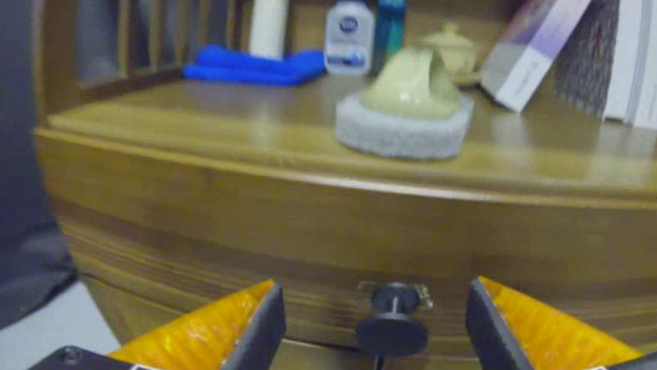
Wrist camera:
### Does the scrubbing brush at x=411, y=83 lie beyond 37 centimeters of the camera? True or false?
false

### Is the grey sponge at x=403, y=135 further away from the camera than the folded blue cloth at x=253, y=66? True or false?
false

### Camera-to-spot at x=198, y=286 range?
24.3 centimeters

### Tell me how far into the scene the white spray bottle at x=269, y=5 sits, measured from the camera.
45.1 centimeters

### What's the depth of the counter at x=569, y=159 in this frame?
20.8 centimeters

### The black drawer knob at x=392, y=318 and the teal bottle at x=390, y=20: which one is nearer to the camera?
the black drawer knob

### How far is it from the white spray bottle at x=269, y=5 over to the black drawer knob at x=392, y=318?
45.1 centimeters

